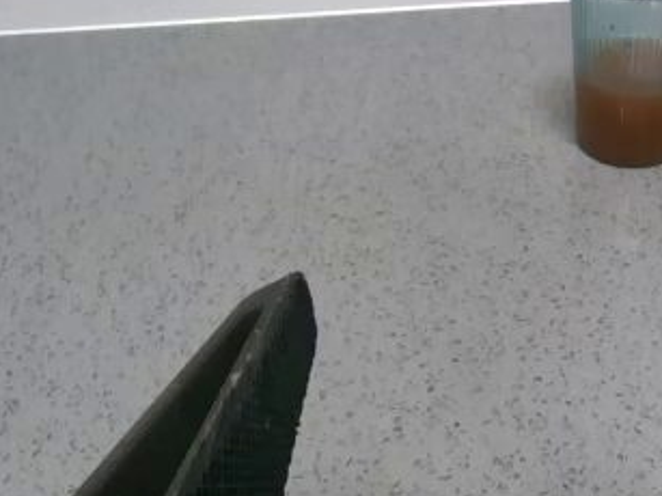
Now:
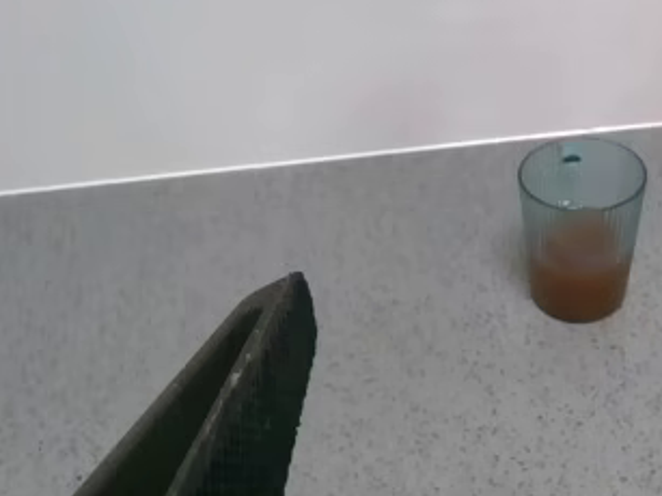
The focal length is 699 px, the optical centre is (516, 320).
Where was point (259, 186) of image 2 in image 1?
[279, 34]
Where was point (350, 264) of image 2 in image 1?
[371, 105]
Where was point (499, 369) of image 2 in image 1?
[533, 208]
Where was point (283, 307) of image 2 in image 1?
on the gripper
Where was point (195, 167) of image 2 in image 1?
[211, 15]
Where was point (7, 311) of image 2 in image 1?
out of view
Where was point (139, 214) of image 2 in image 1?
[146, 55]
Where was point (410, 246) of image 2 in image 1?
[440, 92]
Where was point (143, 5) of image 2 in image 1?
out of view
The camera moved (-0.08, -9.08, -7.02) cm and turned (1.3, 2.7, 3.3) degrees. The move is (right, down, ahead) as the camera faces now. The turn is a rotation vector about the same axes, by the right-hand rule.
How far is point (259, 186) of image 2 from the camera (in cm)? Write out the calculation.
In image 1: (279, 34)
Lens distortion: small
With the camera's turn undone = (279, 34) rotated by (-1.3, -2.7, -3.3) degrees = (228, 63)
Parallax in y = 63 - 186 = -123 px
Pixels from centre = 63 - 320 = -257 px
Depth = (focal length * move down - pixels from centre * move ahead) / parallax = (699 * (-9.08) - (-257) * (-7.02)) / (-123) = (-6346.92 - 1804.14) / (-123) = -8151.06 / (-123) = 66.3 cm
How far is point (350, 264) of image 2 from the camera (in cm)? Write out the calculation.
In image 1: (371, 105)
Lens distortion: small
With the camera's turn undone = (371, 105) rotated by (-1.3, -2.7, -3.3) degrees = (326, 130)
Parallax in y = 130 - 264 = -134 px
Pixels from centre = 130 - 320 = -190 px
Depth = (focal length * move down - pixels from centre * move ahead) / parallax = (699 * (-9.08) - (-190) * (-7.02)) / (-134) = (-6346.92 - 1333.8) / (-134) = -7680.72 / (-134) = 57.3 cm
